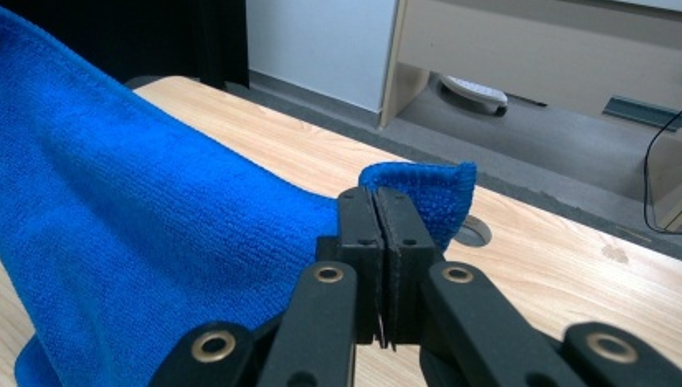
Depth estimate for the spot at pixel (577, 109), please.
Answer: 123.9 cm
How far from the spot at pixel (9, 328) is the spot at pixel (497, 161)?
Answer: 157.6 cm
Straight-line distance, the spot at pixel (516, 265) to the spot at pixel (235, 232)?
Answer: 33.2 cm
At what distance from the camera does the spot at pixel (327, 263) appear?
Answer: 7.3 cm
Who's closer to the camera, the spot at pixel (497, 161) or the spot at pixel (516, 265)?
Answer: the spot at pixel (516, 265)
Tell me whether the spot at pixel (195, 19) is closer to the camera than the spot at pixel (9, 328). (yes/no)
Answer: no
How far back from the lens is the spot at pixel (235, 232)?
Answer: 10.7 cm
